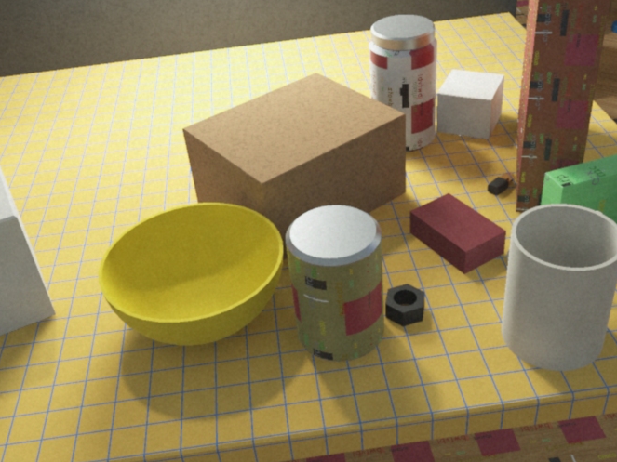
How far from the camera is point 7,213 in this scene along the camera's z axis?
60.0 cm

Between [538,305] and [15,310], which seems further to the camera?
[15,310]

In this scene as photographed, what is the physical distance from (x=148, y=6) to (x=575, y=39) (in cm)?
68.0

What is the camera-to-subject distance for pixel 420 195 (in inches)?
30.31

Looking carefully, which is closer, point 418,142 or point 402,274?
point 402,274

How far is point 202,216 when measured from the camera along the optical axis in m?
0.684

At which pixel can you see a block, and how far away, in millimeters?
[457,232], 672 millimeters

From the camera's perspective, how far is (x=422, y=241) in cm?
70.7

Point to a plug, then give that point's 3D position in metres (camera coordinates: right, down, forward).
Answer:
(501, 183), at (0.201, -0.050, 0.755)

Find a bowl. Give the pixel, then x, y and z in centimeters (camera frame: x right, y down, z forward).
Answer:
(193, 272), at (-11.0, 4.0, 68.6)

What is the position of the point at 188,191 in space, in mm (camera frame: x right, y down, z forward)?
(-136, -44, 813)

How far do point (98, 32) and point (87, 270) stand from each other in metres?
0.515

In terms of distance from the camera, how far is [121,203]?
80.6 cm

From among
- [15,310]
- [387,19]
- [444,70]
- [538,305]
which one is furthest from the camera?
[444,70]

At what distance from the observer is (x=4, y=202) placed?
614mm

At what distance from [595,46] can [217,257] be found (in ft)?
1.264

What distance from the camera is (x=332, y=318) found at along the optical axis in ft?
1.837

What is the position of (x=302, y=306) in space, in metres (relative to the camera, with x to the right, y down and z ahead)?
(-0.004, 0.059, 0.569)

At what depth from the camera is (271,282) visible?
588 millimetres

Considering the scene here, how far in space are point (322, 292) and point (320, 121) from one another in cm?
23.5

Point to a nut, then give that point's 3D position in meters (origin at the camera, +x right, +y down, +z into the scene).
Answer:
(405, 311), at (0.081, 0.068, 0.610)
